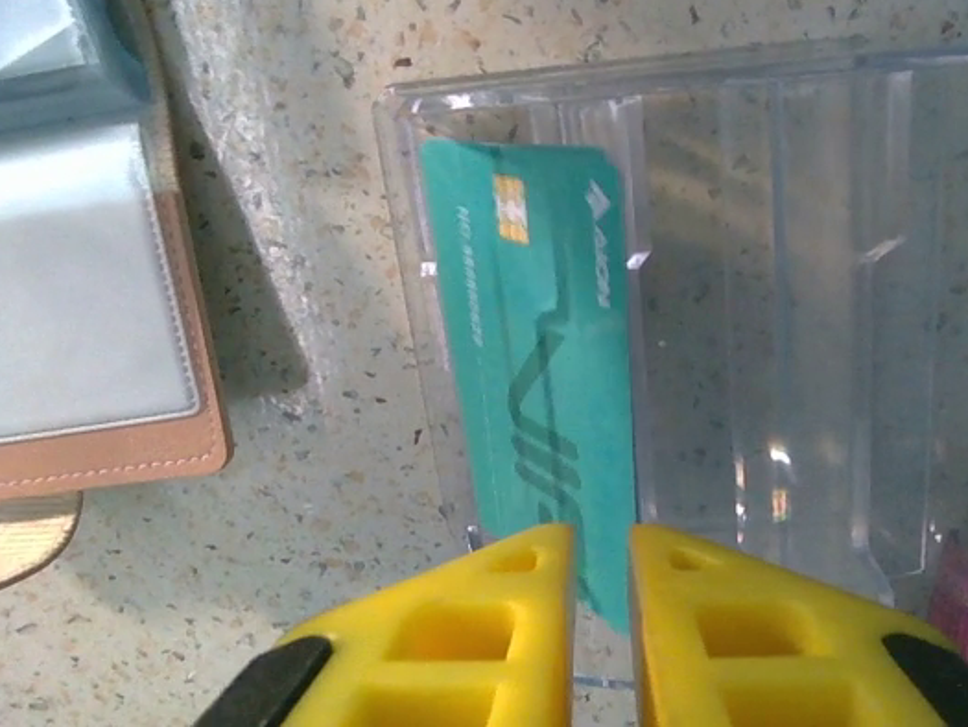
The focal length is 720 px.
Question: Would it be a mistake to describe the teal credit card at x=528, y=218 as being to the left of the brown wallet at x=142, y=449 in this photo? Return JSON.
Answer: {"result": "yes"}

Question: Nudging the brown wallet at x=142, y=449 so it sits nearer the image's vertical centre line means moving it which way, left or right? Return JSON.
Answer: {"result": "right"}

